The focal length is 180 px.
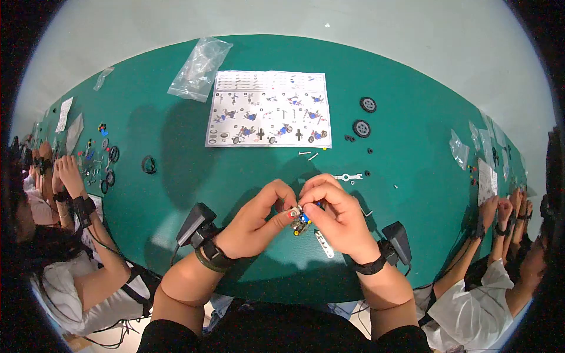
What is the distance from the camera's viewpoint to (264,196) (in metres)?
0.210

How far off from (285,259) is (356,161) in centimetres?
22.0

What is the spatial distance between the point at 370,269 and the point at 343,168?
7.14 inches

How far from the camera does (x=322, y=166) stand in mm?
318

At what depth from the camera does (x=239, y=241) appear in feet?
0.674

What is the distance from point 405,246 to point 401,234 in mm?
23

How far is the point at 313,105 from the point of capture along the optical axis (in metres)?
0.334

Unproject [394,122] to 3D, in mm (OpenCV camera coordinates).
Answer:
(241, -109, 335)

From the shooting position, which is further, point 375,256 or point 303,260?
point 303,260

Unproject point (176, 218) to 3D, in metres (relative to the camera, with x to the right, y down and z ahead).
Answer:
(-0.204, 0.087, 0.291)

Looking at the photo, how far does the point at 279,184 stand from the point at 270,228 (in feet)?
0.183

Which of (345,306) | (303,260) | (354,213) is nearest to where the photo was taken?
(354,213)

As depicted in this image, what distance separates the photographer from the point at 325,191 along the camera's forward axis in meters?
0.220

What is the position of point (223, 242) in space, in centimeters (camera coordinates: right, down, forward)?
(-7.8, 9.0, 21.2)

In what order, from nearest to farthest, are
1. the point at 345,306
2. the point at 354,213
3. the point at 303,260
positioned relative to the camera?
1. the point at 354,213
2. the point at 303,260
3. the point at 345,306

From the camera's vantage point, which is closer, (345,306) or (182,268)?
(182,268)

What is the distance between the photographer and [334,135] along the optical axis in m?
0.326

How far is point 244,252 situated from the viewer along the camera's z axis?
0.689ft

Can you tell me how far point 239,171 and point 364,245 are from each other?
228 millimetres

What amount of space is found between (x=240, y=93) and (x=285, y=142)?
137mm

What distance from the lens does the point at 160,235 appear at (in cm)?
28.4

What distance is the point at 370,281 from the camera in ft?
0.746
